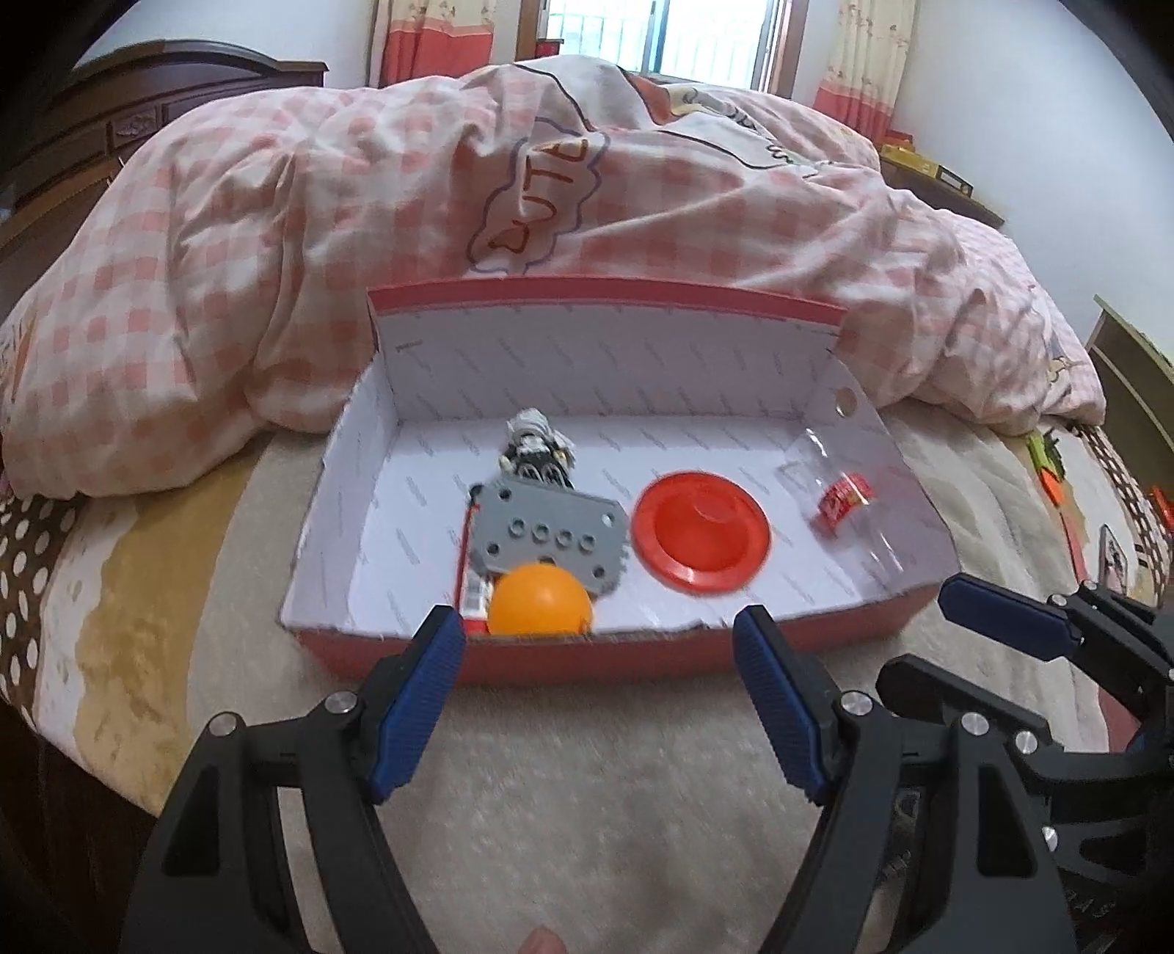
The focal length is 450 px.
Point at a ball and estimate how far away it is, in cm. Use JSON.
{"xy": [541, 599], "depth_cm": 15.2}
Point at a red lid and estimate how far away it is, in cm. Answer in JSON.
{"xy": [700, 531], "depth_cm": 20.4}
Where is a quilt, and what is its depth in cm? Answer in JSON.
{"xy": [293, 243], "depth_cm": 17.8}
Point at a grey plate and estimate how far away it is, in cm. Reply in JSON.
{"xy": [551, 531], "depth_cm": 18.6}
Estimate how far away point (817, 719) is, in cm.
6.8
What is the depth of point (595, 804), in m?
0.14
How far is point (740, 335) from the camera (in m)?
0.24
